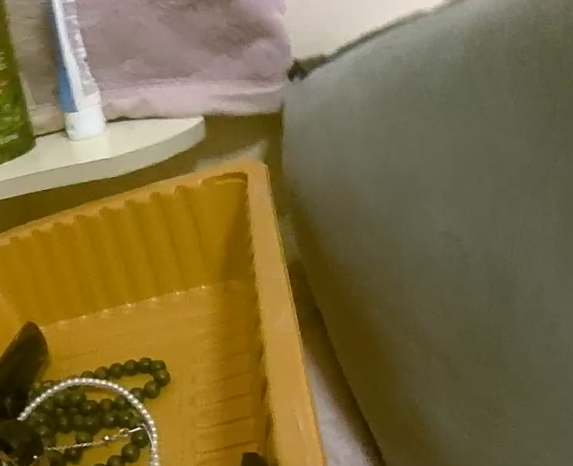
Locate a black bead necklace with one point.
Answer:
(141,368)

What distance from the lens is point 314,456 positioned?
0.102 metres

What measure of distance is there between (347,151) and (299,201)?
5.1cm

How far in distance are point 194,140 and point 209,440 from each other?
7.68 inches

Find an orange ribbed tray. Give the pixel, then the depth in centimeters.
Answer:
[141, 240], 28.2 centimeters

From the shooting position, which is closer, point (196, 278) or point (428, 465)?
point (428, 465)

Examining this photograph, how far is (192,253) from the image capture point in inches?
11.25

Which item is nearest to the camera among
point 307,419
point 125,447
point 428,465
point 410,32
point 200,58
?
point 307,419

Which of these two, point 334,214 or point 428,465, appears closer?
point 428,465

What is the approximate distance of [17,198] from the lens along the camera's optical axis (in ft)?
1.025

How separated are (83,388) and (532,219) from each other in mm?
203

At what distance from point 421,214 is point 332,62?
15.7cm

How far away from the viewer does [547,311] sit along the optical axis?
0.128 metres

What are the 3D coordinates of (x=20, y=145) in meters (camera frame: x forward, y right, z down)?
(0.316, -0.177, -0.067)

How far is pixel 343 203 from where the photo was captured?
0.214 meters

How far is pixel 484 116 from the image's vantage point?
0.155m

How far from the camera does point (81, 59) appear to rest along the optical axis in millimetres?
310

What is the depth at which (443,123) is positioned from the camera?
0.170 m

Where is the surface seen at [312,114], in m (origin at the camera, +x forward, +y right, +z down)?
(0.269, 0.014, -0.063)
